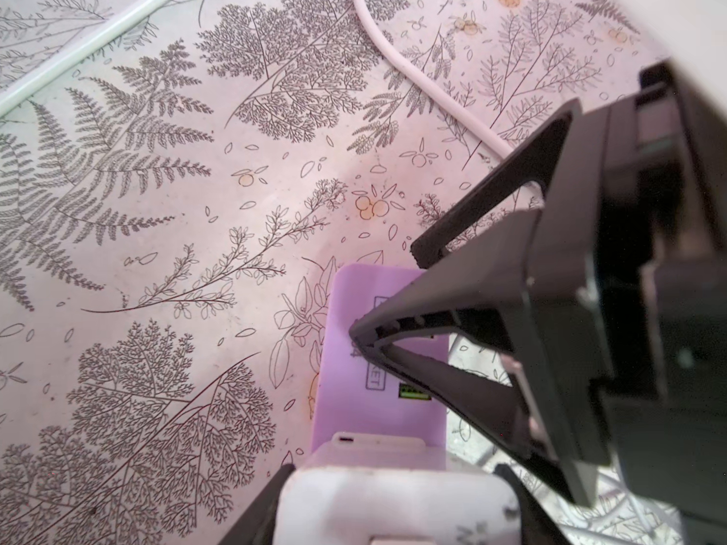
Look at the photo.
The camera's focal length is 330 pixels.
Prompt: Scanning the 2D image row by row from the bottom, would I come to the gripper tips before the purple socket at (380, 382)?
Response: Yes.

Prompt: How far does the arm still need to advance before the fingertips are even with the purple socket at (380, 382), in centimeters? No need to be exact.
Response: Close to 4 cm.

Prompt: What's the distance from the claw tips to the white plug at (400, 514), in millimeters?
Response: Roughly 30 mm.

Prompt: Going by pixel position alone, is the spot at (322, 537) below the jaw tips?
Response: Yes.

